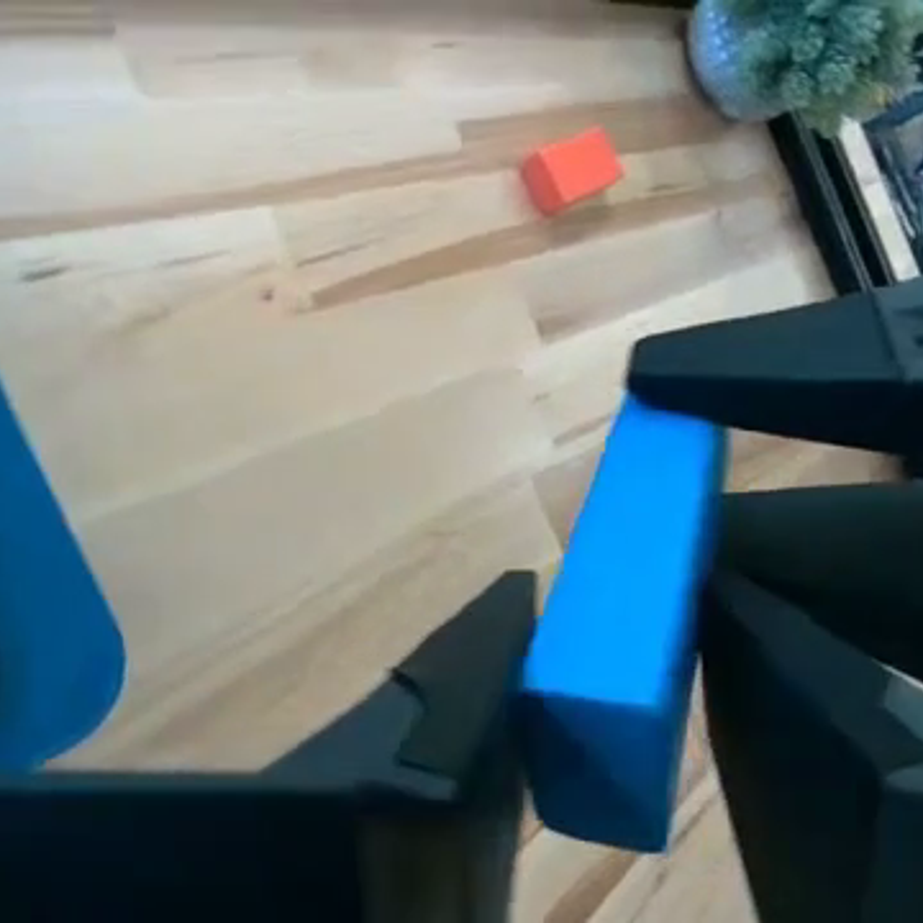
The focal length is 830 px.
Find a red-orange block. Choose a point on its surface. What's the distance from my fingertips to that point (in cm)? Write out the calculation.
Where the fingertips would meet: pixel (626, 614), depth ≈ 11.0 cm
Red-orange block: pixel (575, 170), depth ≈ 42.8 cm
Ahead = object depth - fingertip depth = 42.8 - 11.0 = 31.8 cm
Right of the fingertips ≈ 0.4 cm
Down from the fingertips ≈ -17.3 cm
Straight-line distance = √(ahead² + right² + down²) = √(31.8² + 0.4² + (-17.3)²) = 36.2 cm
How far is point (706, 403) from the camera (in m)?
0.120
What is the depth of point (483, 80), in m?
0.418
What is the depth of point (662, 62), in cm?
54.4
